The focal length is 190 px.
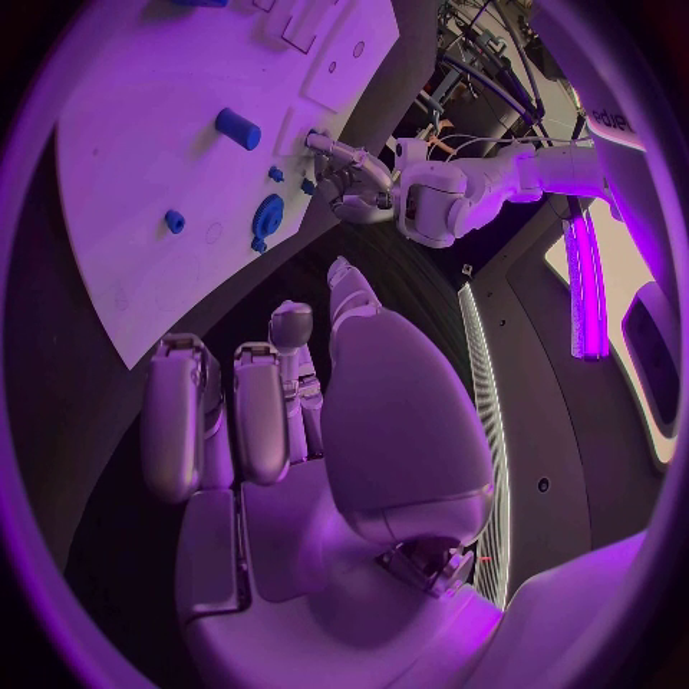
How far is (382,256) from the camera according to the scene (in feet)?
5.14

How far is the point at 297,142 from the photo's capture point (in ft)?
0.66

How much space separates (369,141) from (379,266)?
1055 millimetres

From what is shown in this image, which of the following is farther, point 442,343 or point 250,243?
point 442,343

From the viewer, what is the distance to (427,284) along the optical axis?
201.8 cm

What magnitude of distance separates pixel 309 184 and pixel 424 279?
2.03 m

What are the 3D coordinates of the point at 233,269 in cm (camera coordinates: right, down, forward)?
(-17.1, -9.6, 27.5)

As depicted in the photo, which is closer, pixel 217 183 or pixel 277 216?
pixel 217 183

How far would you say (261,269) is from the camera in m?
0.40

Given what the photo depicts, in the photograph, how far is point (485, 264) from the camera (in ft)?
8.55

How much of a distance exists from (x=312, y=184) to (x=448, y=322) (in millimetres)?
2202

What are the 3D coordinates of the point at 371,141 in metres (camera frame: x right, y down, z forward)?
(0.091, -0.471, 0.441)

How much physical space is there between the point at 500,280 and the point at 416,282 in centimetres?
164.2

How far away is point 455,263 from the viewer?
2.71 m

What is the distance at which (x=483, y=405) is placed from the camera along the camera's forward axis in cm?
172.5

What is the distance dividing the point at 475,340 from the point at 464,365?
0.54m

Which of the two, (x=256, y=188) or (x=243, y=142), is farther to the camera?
(x=256, y=188)

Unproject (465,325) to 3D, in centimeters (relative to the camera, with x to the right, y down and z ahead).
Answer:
(185.7, -22.0, 249.3)

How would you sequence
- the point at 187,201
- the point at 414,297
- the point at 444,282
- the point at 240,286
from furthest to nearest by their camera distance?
the point at 444,282 > the point at 414,297 > the point at 240,286 > the point at 187,201

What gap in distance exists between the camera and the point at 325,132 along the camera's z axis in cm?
22.9

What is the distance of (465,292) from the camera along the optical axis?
2.78 m

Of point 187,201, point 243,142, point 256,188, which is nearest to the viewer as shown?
point 243,142

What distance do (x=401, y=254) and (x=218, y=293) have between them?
75.50 inches
